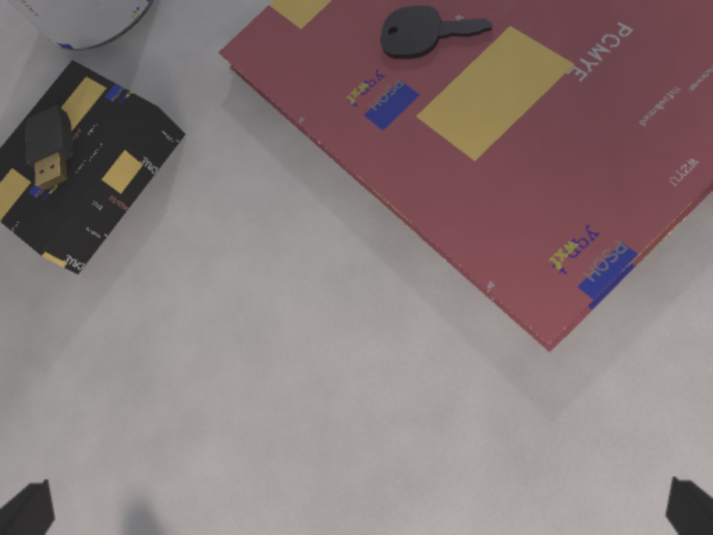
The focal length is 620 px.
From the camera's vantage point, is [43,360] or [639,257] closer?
[639,257]

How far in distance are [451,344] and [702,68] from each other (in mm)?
123

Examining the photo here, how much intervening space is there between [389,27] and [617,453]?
0.176 metres

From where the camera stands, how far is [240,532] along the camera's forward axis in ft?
0.681

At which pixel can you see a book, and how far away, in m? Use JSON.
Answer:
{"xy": [508, 133], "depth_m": 0.219}

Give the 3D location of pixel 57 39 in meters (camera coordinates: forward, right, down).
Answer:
(0.315, -0.150, -0.115)

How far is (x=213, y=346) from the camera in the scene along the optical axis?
237 mm

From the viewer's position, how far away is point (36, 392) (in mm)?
254

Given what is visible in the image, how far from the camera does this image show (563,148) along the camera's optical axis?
0.210 m

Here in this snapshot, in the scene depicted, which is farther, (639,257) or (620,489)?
(639,257)

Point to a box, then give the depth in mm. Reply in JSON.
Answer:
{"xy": [96, 169], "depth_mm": 257}

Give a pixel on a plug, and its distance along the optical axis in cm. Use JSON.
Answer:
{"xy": [49, 145], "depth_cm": 26.0}

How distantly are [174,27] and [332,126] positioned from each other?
122 millimetres

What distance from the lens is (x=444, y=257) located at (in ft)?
0.722

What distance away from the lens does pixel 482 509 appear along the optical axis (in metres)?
0.188

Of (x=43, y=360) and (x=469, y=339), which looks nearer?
(x=469, y=339)

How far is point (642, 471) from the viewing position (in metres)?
0.179

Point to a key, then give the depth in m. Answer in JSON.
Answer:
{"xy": [424, 31], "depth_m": 0.243}

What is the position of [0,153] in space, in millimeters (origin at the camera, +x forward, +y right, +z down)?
(279, -159, -51)

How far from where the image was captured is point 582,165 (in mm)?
206

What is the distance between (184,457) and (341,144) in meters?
0.129
